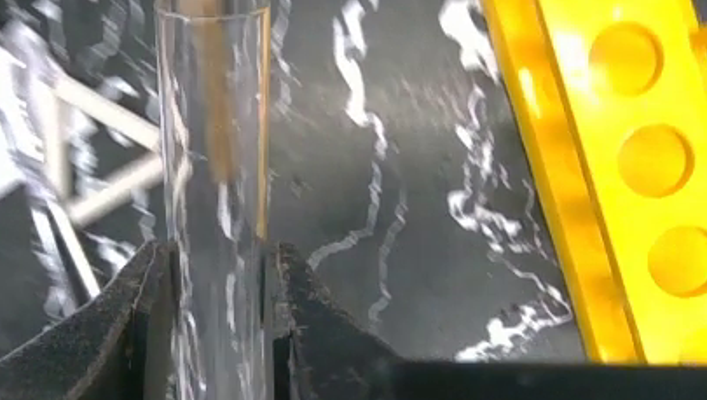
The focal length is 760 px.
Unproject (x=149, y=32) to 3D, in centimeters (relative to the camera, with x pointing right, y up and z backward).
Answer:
(-9.3, 7.6, -33.3)

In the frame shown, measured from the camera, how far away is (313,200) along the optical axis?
0.336 meters

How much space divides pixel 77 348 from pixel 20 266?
28.5 centimetres

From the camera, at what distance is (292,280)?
11.8cm

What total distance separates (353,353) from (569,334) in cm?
26.7

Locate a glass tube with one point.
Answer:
(215,91)

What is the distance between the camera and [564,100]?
243 millimetres

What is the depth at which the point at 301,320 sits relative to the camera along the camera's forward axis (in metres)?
0.099

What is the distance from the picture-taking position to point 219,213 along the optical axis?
0.423 ft

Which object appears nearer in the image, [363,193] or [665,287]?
[665,287]

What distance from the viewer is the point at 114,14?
333mm

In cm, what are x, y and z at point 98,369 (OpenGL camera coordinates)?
(-2.7, -1.8, -7.9)

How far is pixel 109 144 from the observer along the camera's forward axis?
0.336 metres

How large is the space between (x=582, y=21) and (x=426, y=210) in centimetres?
12.0

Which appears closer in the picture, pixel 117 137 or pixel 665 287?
pixel 665 287

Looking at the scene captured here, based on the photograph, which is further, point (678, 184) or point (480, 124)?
point (480, 124)

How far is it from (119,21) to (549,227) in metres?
0.209

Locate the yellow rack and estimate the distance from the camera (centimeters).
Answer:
(608, 6), 23.6 centimeters

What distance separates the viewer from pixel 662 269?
24.5 centimetres
